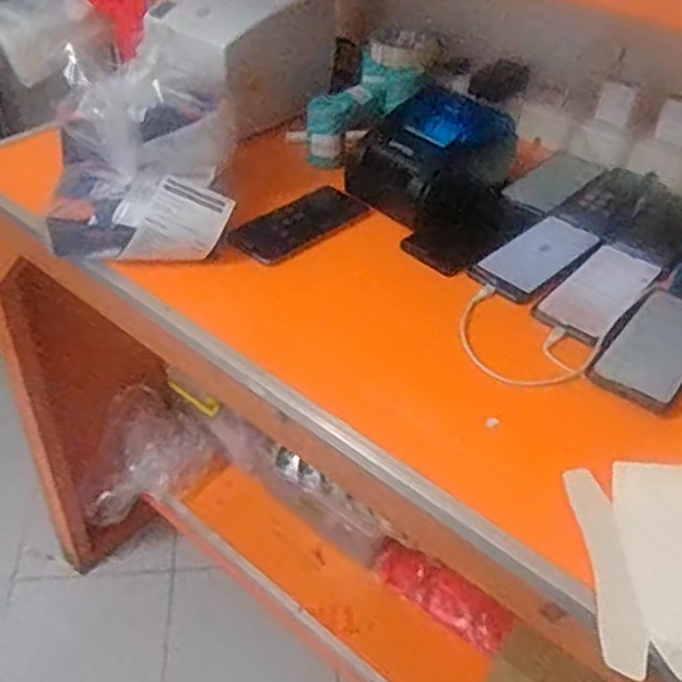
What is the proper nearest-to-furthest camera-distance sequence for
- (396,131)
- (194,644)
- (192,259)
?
(192,259) < (396,131) < (194,644)

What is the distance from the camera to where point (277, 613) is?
4.536 feet

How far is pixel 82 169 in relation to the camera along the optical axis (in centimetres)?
84.9

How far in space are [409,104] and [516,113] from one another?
0.184 m

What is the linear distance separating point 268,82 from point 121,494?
2.708 feet

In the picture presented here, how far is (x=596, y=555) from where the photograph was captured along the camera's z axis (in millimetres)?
584

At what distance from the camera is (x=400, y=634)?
1.264 metres

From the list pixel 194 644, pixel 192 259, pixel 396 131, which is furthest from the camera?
pixel 194 644

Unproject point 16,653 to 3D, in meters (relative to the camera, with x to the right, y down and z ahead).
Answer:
(-0.590, 0.561, 1.451)

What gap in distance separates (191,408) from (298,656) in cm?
45.6

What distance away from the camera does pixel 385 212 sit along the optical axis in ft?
2.969

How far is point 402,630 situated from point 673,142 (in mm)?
830

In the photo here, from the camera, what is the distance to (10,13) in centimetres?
150.4

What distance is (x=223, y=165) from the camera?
856mm

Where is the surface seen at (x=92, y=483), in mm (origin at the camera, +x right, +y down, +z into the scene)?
(-456, 256, 1437)

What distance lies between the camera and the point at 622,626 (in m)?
0.548

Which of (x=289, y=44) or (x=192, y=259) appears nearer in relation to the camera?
(x=192, y=259)

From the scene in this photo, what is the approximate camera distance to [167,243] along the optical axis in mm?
803

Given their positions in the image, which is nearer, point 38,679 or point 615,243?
point 615,243

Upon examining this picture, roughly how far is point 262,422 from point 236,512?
0.731 feet

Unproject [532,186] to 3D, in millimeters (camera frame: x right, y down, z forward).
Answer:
(229, -187, 910)

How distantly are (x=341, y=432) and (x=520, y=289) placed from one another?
0.244 m

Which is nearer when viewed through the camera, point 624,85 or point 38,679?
point 624,85
